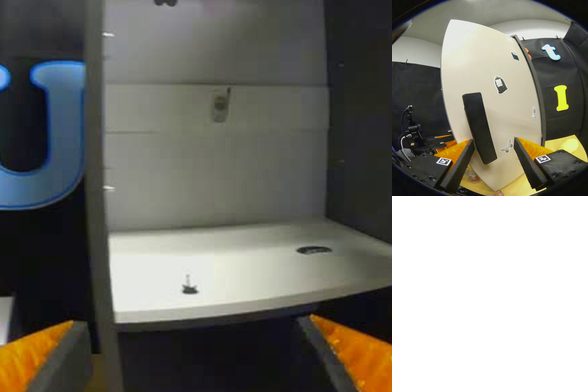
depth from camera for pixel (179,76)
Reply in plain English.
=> Roughly 61.4 centimeters.
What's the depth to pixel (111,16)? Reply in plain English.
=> It's 57.5 centimeters away.
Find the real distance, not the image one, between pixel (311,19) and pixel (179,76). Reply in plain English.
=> About 24.9 centimeters apart.
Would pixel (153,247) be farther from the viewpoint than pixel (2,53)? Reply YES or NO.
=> NO
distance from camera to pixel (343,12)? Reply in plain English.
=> It's 58.2 centimeters away.
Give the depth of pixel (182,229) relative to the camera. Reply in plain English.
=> About 65.2 centimeters.
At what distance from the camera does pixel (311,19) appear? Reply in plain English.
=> I'd say 63.4 centimeters.
